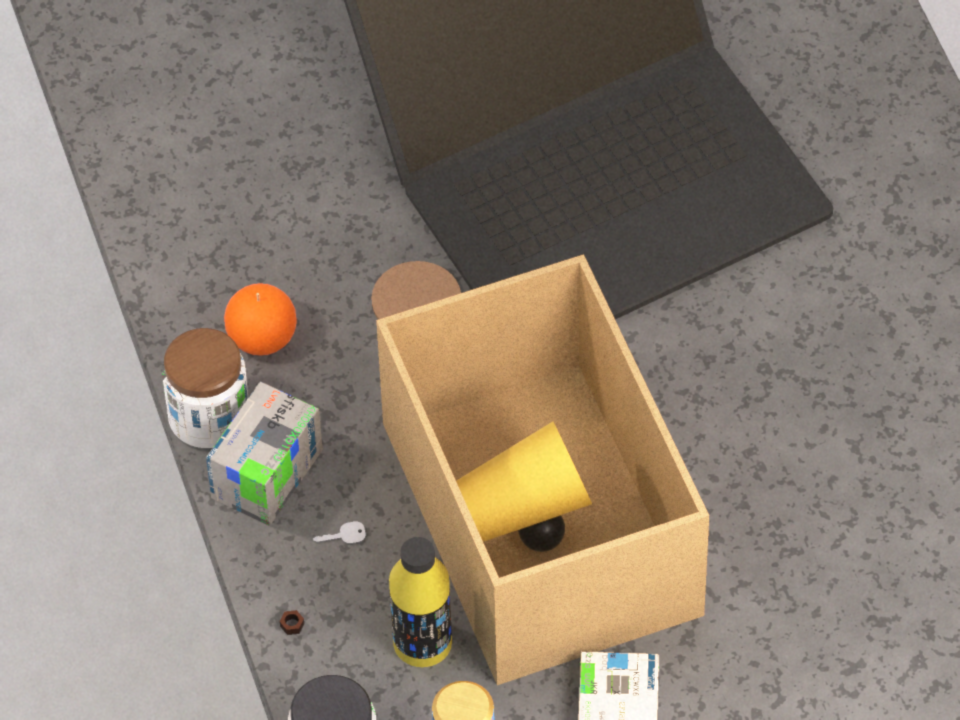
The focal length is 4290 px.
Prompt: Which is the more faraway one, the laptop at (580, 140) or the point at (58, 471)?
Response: point at (58, 471)

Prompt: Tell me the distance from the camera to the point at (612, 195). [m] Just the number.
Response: 4.13

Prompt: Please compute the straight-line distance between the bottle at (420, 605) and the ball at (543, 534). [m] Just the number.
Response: 0.17

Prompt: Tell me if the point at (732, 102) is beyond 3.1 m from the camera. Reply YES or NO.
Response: YES

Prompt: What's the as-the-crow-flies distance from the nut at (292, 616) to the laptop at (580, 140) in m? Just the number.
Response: 0.59

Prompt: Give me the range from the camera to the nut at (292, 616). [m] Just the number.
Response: 3.88

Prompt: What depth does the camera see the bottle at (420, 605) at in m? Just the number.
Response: 3.76

